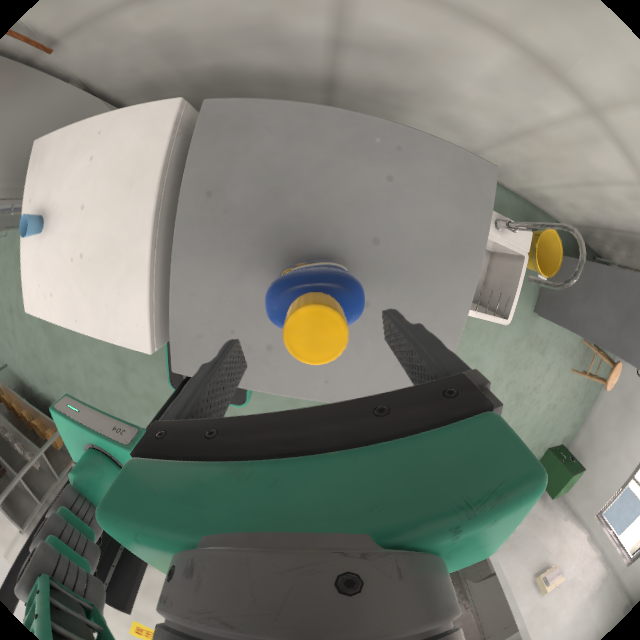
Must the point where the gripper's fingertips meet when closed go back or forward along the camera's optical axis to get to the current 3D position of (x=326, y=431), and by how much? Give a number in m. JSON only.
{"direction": "back", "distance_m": 0.123}

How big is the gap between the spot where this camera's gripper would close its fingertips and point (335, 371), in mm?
324

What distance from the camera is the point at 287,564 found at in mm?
24

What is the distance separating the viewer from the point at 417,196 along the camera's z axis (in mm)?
394

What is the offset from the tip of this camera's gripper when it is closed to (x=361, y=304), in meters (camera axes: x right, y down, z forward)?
(0.049, -0.031, 0.080)

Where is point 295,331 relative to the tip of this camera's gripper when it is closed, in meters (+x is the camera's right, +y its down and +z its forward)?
(-0.012, -0.006, -0.002)

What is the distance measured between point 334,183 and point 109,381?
2085 millimetres

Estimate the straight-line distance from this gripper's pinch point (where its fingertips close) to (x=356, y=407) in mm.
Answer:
117

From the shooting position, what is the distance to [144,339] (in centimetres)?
46.5

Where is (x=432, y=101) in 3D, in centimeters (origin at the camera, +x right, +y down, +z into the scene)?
(40.7, -79.1, 62.6)

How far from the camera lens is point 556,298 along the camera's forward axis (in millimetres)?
1167

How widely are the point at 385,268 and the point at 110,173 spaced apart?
0.604 metres

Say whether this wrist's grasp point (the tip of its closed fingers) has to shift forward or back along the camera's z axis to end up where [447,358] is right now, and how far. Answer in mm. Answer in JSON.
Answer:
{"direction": "back", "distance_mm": 85}

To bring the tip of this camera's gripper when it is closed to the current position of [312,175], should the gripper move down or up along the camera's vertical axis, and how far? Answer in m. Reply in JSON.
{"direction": "up", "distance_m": 0.256}

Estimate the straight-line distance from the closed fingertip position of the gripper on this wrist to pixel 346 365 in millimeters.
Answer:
320

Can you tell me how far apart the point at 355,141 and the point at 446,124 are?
78.6 centimetres

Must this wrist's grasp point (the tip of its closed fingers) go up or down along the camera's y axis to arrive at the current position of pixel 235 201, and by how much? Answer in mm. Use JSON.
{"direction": "up", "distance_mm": 217}

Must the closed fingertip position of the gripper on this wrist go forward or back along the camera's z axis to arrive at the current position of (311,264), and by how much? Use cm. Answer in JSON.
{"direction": "forward", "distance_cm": 17.6}

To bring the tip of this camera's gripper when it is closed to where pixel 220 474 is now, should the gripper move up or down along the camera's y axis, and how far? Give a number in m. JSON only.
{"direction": "down", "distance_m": 0.023}

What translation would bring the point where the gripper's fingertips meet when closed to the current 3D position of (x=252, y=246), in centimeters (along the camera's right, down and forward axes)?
(-11.0, -14.0, 23.2)
